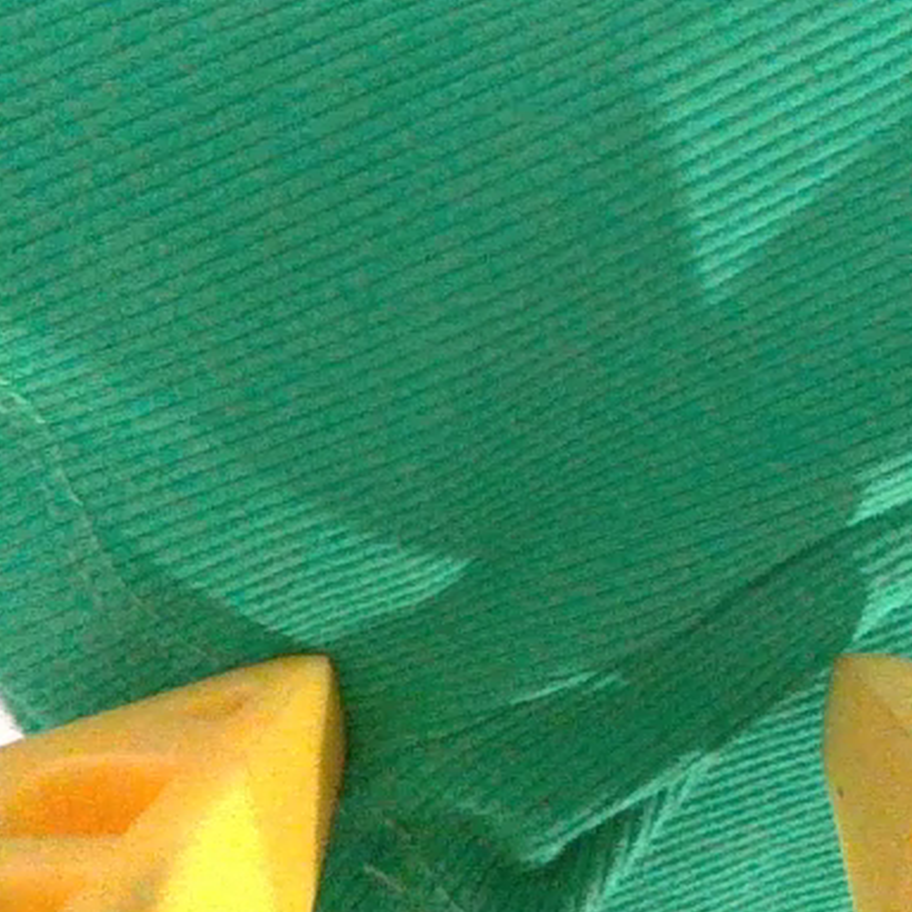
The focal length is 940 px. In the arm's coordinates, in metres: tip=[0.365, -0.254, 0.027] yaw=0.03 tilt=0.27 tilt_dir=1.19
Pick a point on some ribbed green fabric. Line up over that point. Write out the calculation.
Ribbed green fabric: pixel (611, 255)
Spot straight below the gripper: (580, 705)
Error right in the image ≈ 0.002 m
Error up in the image ≈ 0.045 m
Image right, in the arm's axes = (cos(yaw), sin(yaw)) = (cos(0.03), sin(0.03)) = (1.000, 0.030)
Image up, in the arm's axes = (-sin(yaw), cos(yaw)) = (-0.030, 1.000)
Move = error right · image right + error up · image up = 0.002 · (1.000, 0.030) + 0.045 · (-0.030, 1.000) = (0.001, 0.045) m
Goal = tip + move = (0.365, -0.254) + (0.001, 0.045) = (0.366, -0.209) m
Length of the move = √(0.001² + 0.045²) = 0.045 m
Already lined up (within 0.02 m)? 0.045 ≥ 0.02, so no
